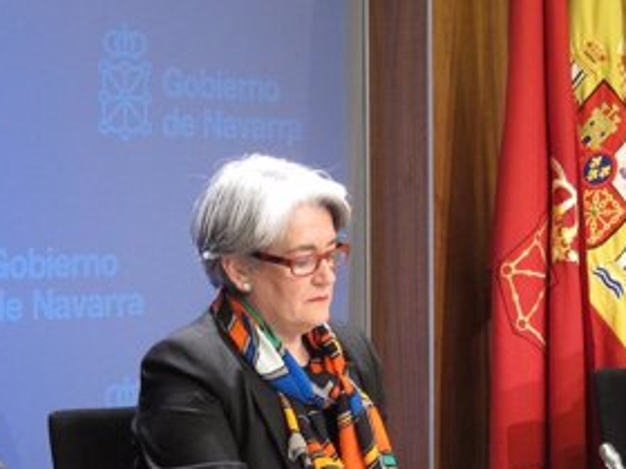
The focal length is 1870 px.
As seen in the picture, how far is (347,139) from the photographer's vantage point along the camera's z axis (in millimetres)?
5226

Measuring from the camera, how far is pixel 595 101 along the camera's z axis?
17.3 ft

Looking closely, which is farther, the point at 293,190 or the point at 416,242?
the point at 416,242

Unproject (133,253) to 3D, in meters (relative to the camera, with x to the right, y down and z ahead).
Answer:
(-0.44, 0.05, 4.62)

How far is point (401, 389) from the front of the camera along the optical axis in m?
5.13

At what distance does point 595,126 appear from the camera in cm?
526

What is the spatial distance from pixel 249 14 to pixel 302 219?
1.74 meters

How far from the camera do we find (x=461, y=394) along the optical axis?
5233 millimetres

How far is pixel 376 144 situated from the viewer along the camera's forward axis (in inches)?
204

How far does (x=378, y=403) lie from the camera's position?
3.58 metres

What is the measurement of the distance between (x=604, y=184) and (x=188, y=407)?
2.32 m

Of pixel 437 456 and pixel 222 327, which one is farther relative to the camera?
pixel 437 456

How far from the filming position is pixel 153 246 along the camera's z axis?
4.67 meters

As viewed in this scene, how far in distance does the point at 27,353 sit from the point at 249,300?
1.12m

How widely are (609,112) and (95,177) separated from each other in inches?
61.6

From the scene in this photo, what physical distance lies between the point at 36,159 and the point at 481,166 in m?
1.42

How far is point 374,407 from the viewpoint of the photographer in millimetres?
3494

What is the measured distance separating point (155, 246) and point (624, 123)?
1451mm

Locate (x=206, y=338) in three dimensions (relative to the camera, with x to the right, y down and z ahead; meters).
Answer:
(-0.19, 0.18, 3.26)

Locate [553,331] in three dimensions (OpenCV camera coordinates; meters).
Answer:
(0.66, 0.27, 5.17)

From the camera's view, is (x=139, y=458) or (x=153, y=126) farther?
(x=153, y=126)
